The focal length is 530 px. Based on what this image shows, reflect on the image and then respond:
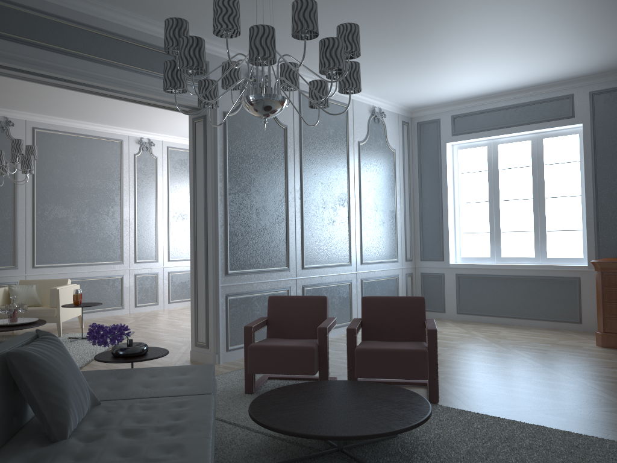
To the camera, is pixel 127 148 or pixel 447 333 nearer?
pixel 447 333

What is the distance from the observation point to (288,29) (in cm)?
433

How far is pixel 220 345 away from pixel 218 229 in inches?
38.7

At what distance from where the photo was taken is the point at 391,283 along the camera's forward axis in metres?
6.66

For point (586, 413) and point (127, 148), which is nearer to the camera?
point (586, 413)

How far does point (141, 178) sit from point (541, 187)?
221 inches

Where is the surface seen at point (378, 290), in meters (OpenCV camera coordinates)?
(0.85, 0.83, 6.44)

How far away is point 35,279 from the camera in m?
6.94

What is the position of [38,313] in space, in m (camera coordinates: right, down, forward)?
(-3.00, 1.01, 5.95)

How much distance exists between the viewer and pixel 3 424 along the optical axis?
182 centimetres

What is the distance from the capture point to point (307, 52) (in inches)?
192

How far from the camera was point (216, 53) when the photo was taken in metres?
4.65

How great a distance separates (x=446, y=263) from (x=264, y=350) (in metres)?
3.97

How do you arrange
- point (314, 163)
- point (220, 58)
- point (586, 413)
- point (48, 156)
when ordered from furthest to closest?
point (48, 156) → point (314, 163) → point (220, 58) → point (586, 413)

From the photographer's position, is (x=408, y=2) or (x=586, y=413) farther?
(x=408, y=2)

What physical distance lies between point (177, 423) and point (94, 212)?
624 centimetres

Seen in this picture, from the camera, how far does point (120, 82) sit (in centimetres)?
396

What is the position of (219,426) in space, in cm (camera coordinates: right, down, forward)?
(-49, 114, 297)

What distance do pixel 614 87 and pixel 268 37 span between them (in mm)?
4840

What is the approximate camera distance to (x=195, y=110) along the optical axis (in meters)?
4.62

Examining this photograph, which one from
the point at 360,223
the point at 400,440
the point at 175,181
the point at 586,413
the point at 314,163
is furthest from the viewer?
the point at 175,181

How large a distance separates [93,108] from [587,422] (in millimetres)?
6226

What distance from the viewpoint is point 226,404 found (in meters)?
3.37
